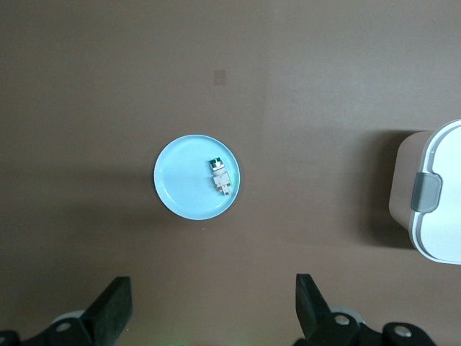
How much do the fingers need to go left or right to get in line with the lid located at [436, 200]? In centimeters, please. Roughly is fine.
right by 34 centimeters

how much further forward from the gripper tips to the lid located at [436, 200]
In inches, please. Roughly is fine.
11 inches

